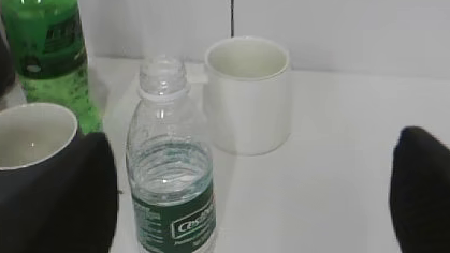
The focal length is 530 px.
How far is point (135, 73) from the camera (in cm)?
61.3
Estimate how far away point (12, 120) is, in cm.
41.6
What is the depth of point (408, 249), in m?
0.109
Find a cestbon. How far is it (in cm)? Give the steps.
Pixel: (171, 173)
Opposite edges: (127, 172), (211, 159)
Span in pixels = sqrt((211 - 127)^2 + (172 - 159)^2) = 85 px
Actual span ≈ 5.4 cm
Distance = focal length * actual span / span in pixels = 530 * 5.4 / 85 = 33.7 cm
